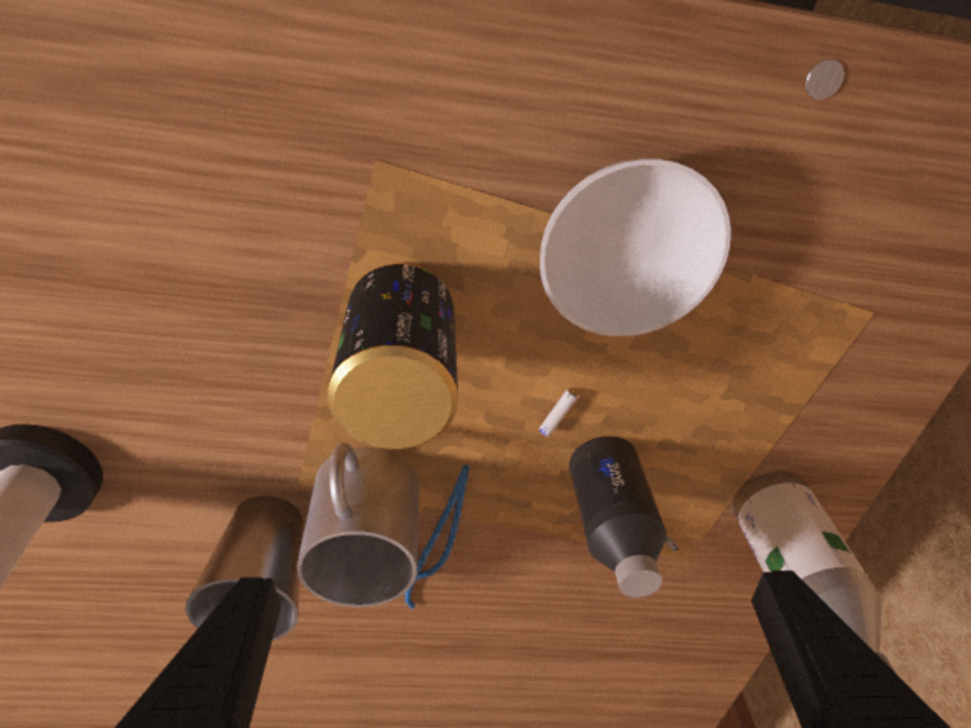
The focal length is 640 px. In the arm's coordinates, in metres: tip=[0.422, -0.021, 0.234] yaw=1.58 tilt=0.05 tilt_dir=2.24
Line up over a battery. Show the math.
Battery: at (559, 411)
Spot straight below the gripper: (464, 149)
Offset right in the image: about 0.071 m
Offset up in the image: about -0.201 m
Image right, in the arm's axes = (cos(yaw), sin(yaw)) = (cos(1.58), sin(1.58)) = (-0.009, 1.000)
Image up, in the arm's axes = (-sin(yaw), cos(yaw)) = (-1.000, -0.009)
Move = offset right * image right + offset up * image up = 0.071 * (-0.009, 1.000) + (-0.201) * (-1.000, -0.009) = (0.200, 0.073) m
New position = tip + move = (0.422, -0.021) + (0.200, 0.073) = (0.622, 0.052) m
Length of the move = sqrt(0.200^2 + 0.073^2) = 0.213 m
Lined up before moving (within 0.02 m)? 0.213 >= 0.02, so no
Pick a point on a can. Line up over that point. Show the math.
Can: at (396, 358)
Spot straight below the gripper: (464, 149)
Offset right in the image: about -0.042 m
Offset up in the image: about -0.079 m
Image right, in the arm's axes = (cos(yaw), sin(yaw)) = (cos(1.58), sin(1.58)) = (-0.009, 1.000)
Image up, in the arm's axes = (-sin(yaw), cos(yaw)) = (-1.000, -0.009)
Move = offset right * image right + offset up * image up = -0.042 * (-0.009, 1.000) + (-0.079) * (-1.000, -0.009) = (0.079, -0.041) m
New position = tip + move = (0.422, -0.021) + (0.079, -0.041) = (0.501, -0.062) m
Length of the move = sqrt(0.079^2 + (-0.041)^2) = 0.089 m
Lined up before moving (within 0.02 m)? 0.089 >= 0.02, so no
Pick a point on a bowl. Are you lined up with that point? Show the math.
Bowl: at (634, 247)
Spot straight below the gripper: (464, 149)
Offset right in the image: about 0.113 m
Offset up in the image: about -0.065 m
Image right, in the arm's axes = (cos(yaw), sin(yaw)) = (cos(1.58), sin(1.58)) = (-0.009, 1.000)
Image up, in the arm's axes = (-sin(yaw), cos(yaw)) = (-1.000, -0.009)
Move = offset right * image right + offset up * image up = 0.113 * (-0.009, 1.000) + (-0.065) * (-1.000, -0.009) = (0.064, 0.114) m
New position = tip + move = (0.422, -0.021) + (0.064, 0.114) = (0.486, 0.093) m
Length of the move = sqrt(0.064^2 + 0.114^2) = 0.131 m
Lined up (within 0.02 m)? 0.131 >= 0.02, so no
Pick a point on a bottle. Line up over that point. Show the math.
Bottle: at (619, 513)
Spot straight below the gripper: (464, 149)
Offset right in the image: about 0.107 m
Offset up in the image: about -0.238 m
Image right, in the arm's axes = (cos(yaw), sin(yaw)) = (cos(1.58), sin(1.58)) = (-0.009, 1.000)
Image up, in the arm's axes = (-sin(yaw), cos(yaw)) = (-1.000, -0.009)
Move = offset right * image right + offset up * image up = 0.107 * (-0.009, 1.000) + (-0.238) * (-1.000, -0.009) = (0.237, 0.109) m
New position = tip + move = (0.422, -0.021) + (0.237, 0.109) = (0.659, 0.088) m
Length of the move = sqrt(0.237^2 + 0.109^2) = 0.261 m
Lined up before moving (within 0.02 m)? 0.261 >= 0.02, so no
